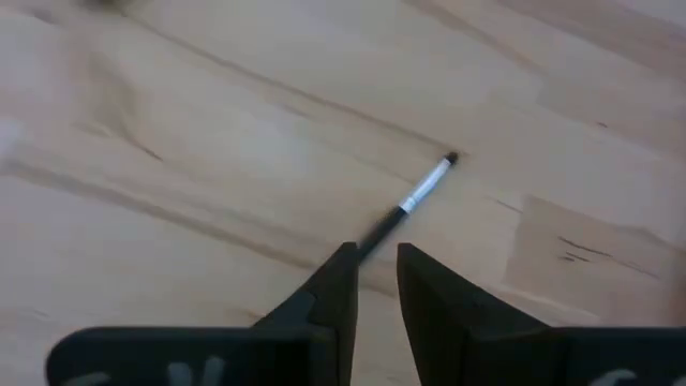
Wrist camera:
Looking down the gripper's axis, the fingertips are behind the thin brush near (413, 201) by 0.048 m.
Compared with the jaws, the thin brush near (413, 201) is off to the right.
